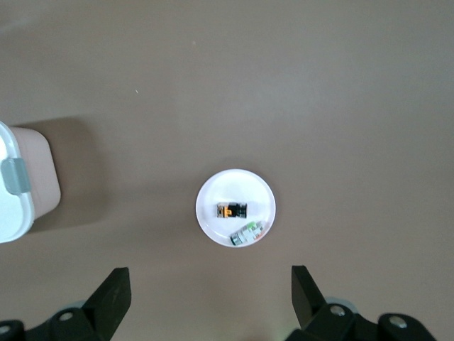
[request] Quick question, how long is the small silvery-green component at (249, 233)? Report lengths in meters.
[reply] Around 0.083 meters
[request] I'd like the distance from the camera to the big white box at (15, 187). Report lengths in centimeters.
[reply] Around 49.0 centimeters
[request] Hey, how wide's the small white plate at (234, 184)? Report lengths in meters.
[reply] Around 0.186 meters
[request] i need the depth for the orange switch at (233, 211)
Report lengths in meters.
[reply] Around 0.614 meters
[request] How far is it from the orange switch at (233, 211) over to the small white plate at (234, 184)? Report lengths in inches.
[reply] Around 2.6 inches
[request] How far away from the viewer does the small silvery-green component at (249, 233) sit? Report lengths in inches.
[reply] Around 24.8 inches
